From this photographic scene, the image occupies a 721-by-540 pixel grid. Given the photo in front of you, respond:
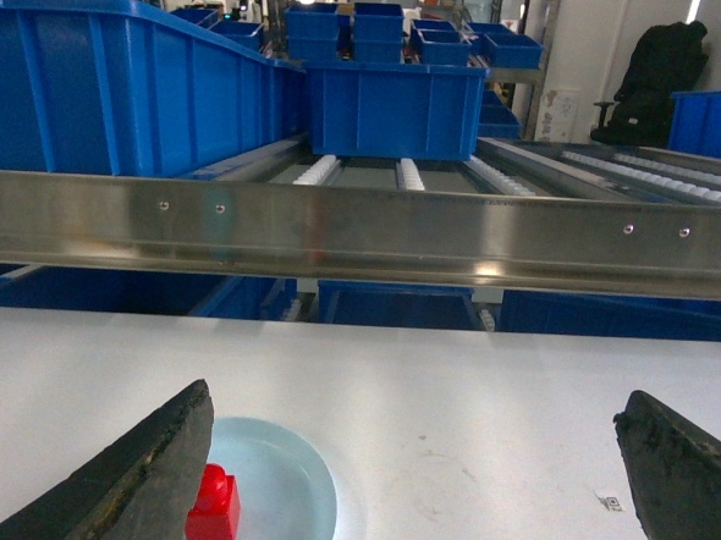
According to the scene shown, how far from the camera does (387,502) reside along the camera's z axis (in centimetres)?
37.0

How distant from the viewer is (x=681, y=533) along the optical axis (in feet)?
0.258

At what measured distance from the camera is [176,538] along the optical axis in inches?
3.33

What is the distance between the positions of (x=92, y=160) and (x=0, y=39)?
0.121 m

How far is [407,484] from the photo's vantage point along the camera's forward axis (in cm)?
38.6

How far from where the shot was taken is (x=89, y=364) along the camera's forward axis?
1.656 feet

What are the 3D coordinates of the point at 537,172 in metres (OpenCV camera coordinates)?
(0.311, -0.171, 0.854)

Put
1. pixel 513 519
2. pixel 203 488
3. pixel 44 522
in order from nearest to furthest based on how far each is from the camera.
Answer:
1. pixel 44 522
2. pixel 203 488
3. pixel 513 519

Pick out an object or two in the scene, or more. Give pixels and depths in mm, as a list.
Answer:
- pale bluish plate (286, 492): 371 mm
- red block (213, 510): 313 mm

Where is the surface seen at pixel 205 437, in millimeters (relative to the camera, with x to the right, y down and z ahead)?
(-30, 33, 94)

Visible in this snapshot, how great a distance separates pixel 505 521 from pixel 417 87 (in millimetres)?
777

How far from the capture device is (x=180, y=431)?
0.082m

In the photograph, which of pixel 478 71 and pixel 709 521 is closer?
pixel 709 521

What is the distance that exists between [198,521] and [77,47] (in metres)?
0.418

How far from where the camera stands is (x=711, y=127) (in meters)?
1.229

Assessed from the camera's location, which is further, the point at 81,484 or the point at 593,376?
the point at 593,376

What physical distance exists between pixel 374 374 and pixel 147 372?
233 millimetres

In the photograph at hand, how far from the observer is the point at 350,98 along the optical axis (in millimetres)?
930
